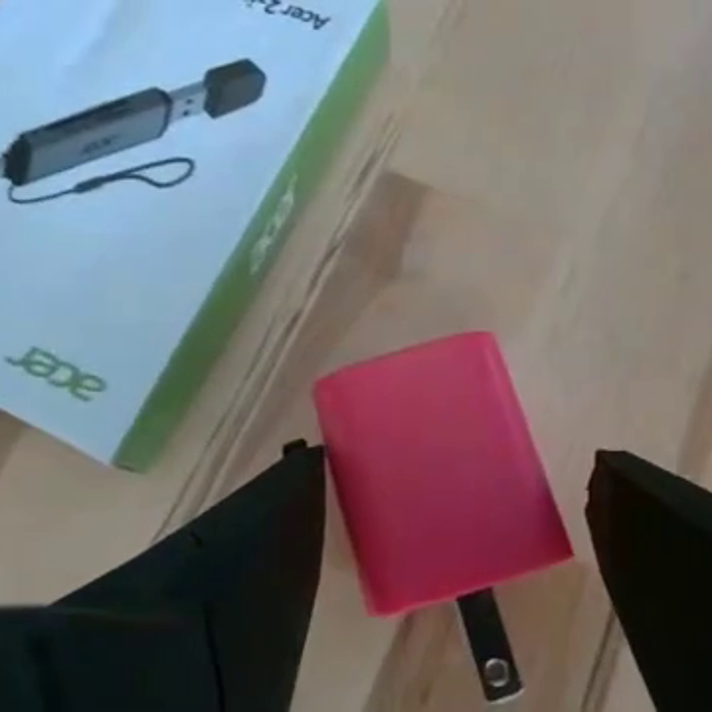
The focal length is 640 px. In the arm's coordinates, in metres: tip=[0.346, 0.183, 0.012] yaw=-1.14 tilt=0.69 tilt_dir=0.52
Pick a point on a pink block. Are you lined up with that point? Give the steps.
Pink block: pixel (442, 471)
Going straight down, the gripper lands at: (464, 466)
Error right in the picture ≈ -0.003 m
Error up in the picture ≈ -0.003 m
Picture right, in the arm's axes = (cos(yaw), sin(yaw)) = (cos(-1.14), sin(-1.14)) = (0.418, -0.909)
Picture up, in the arm's axes = (-sin(yaw), cos(yaw)) = (0.909, 0.418)
Move = error right · picture right + error up · picture up = -0.003 · (0.418, -0.909) + (-0.003) · (0.909, 0.418) = (-0.004, 0.001) m
New position = tip + move = (0.346, 0.183) + (-0.004, 0.001) = (0.342, 0.184) m
Length of the move = √((-0.004)² + 0.001²) = 0.004 m
Lined up (within 0.02 m)? 0.004 < 0.02, so yes
